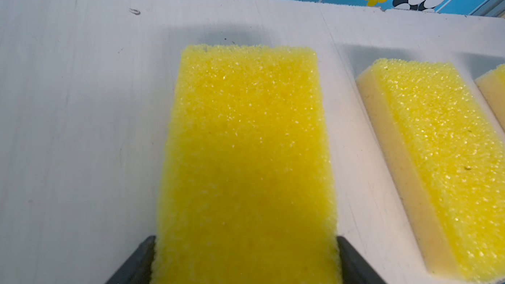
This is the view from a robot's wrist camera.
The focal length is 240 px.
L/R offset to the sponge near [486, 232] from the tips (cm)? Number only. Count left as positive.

-12

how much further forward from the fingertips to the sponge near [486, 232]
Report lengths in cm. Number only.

2

